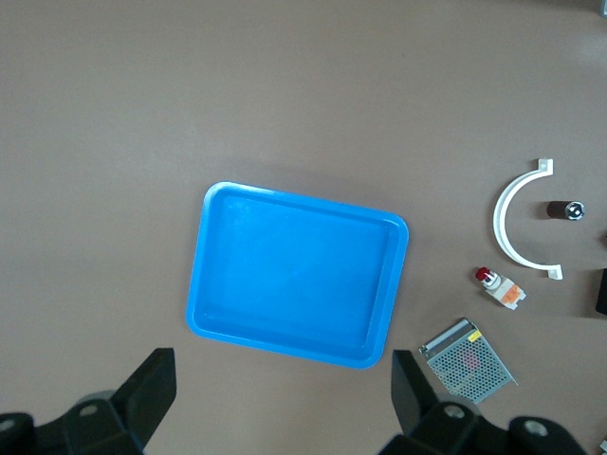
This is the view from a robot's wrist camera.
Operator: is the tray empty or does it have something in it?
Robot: it's empty
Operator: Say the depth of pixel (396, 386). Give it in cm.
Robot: 14.2 cm
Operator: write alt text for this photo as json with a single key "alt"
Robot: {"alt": "a blue tray on a plain grey-brown surface, with a white curved piece and some electrical parts to its right and black gripper parts along the bottom edge"}
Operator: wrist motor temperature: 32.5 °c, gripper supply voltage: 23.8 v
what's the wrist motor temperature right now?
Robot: 32.5 °c
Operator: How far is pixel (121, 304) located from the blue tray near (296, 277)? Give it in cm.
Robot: 31.0 cm
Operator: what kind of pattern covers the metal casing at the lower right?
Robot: lots of small holes, like a mesh
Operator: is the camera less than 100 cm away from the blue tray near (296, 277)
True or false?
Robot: True
